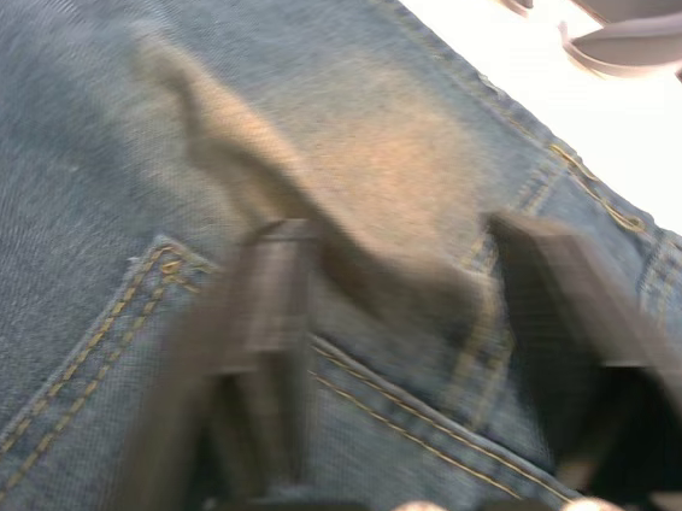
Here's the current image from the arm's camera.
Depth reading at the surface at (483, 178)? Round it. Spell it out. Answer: fifteen centimetres
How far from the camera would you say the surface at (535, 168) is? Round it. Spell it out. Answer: sixteen centimetres
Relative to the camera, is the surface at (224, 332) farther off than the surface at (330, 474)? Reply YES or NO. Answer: NO
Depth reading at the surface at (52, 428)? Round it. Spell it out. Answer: nine centimetres
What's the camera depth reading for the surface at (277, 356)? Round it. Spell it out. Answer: six centimetres
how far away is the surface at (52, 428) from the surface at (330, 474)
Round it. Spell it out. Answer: five centimetres
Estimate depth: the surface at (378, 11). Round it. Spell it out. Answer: seventeen centimetres
